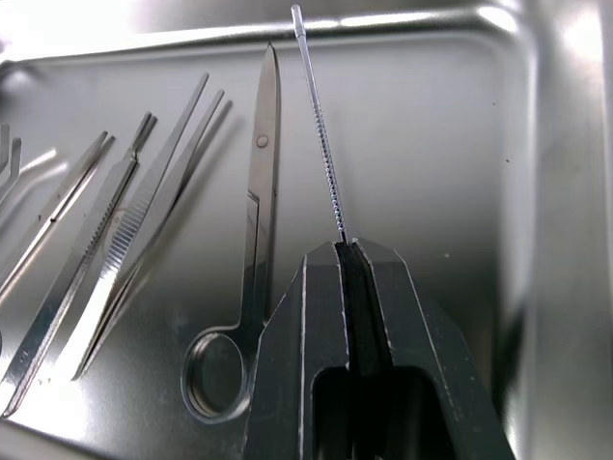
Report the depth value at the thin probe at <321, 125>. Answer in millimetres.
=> 123mm from the camera.
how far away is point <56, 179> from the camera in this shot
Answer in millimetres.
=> It's about 157mm away.
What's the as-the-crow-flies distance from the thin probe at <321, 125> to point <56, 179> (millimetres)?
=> Somewhere around 115mm.
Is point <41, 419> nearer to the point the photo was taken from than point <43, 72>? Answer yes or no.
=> yes
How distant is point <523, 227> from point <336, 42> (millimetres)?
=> Estimated: 90mm.
